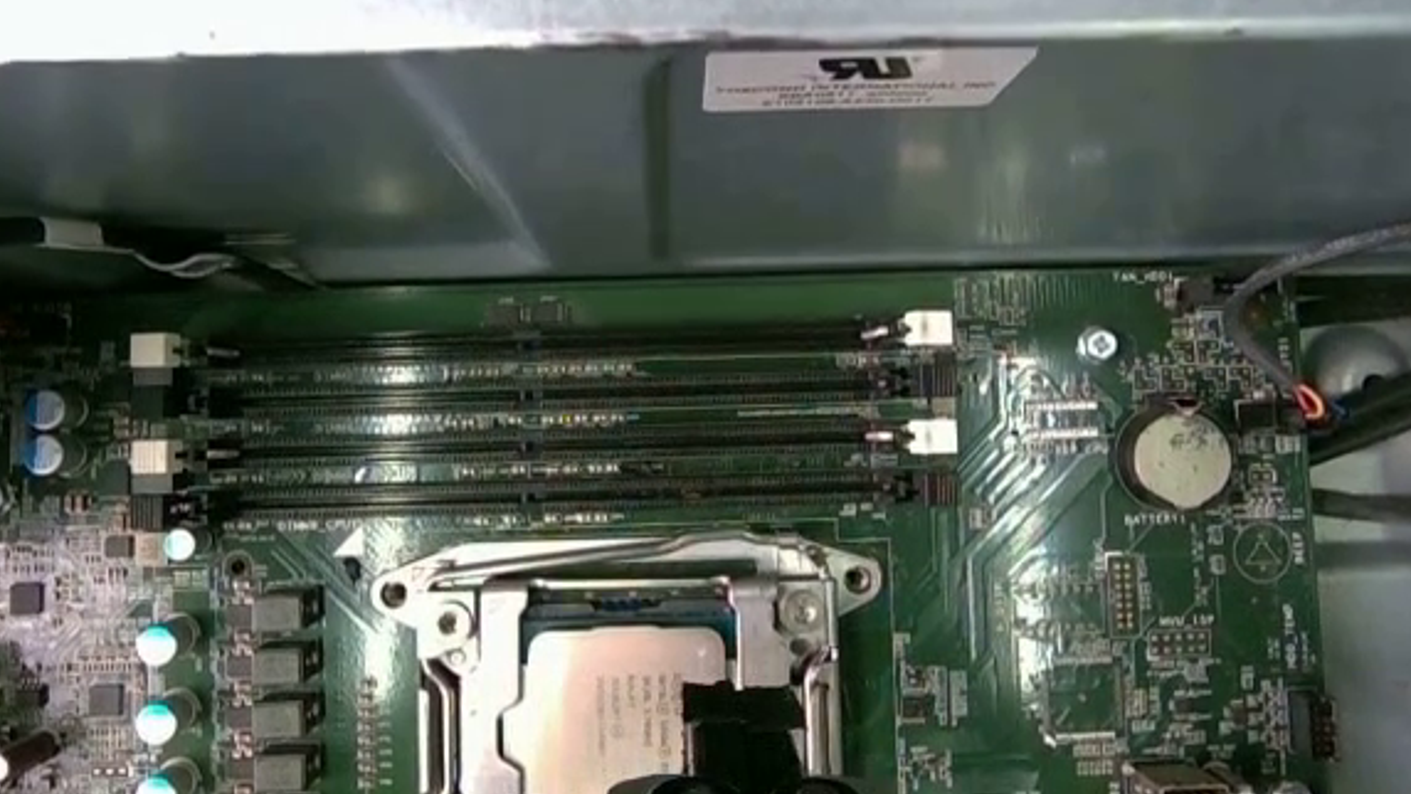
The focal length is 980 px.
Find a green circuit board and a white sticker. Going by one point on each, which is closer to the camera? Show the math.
Green circuit board: at (1066, 630), depth ≈ 19.9 cm
White sticker: at (837, 77), depth ≈ 9.4 cm
Compare the depths: 9.4 < 19.9
Answer: white sticker
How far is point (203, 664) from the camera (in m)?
0.20
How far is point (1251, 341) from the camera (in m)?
0.19
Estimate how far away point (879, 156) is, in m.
0.12
